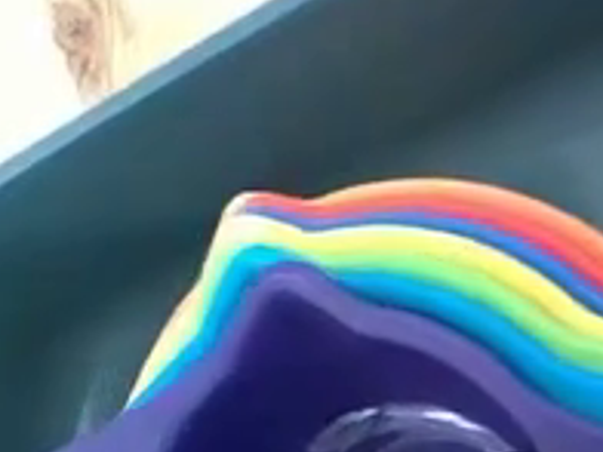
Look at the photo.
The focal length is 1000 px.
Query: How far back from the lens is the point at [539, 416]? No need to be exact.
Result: 0.09 metres.
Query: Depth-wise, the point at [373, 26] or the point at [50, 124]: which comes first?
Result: The point at [373, 26].
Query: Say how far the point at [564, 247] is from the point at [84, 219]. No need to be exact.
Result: 0.10 metres.
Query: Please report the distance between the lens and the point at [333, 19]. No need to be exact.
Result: 0.14 metres.
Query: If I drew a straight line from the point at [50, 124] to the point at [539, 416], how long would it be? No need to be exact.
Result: 0.17 metres.
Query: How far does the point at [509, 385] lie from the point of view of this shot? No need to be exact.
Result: 0.10 metres.
